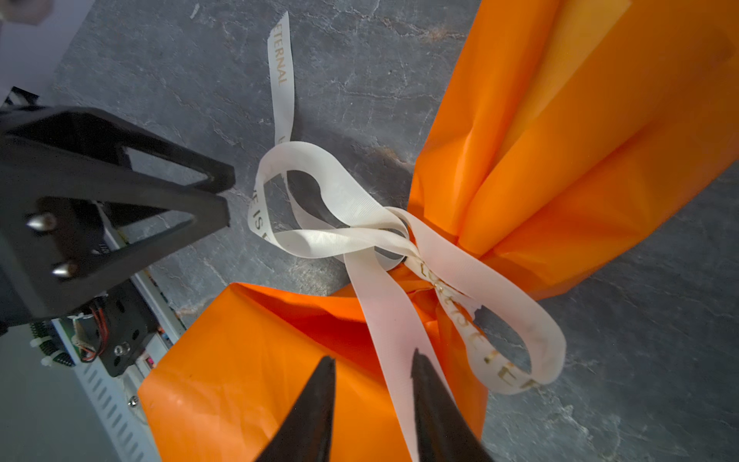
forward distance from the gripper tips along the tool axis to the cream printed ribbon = 40 mm
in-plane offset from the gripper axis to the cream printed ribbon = right 49 mm and up 2 mm
